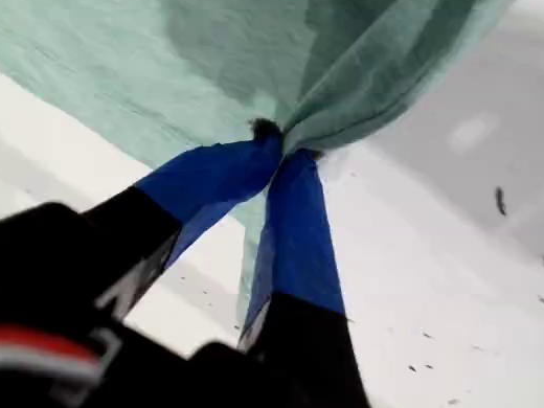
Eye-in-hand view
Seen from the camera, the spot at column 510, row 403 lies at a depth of 27 cm.
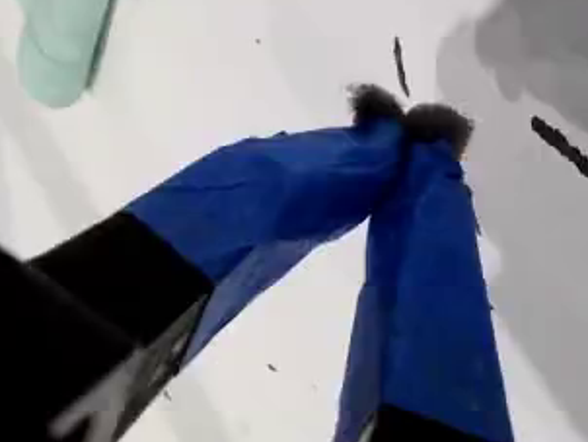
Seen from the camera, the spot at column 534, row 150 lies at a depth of 18 cm.
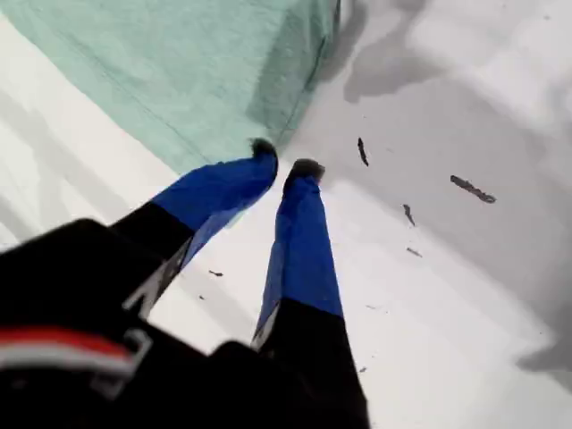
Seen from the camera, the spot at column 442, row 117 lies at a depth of 17 cm.
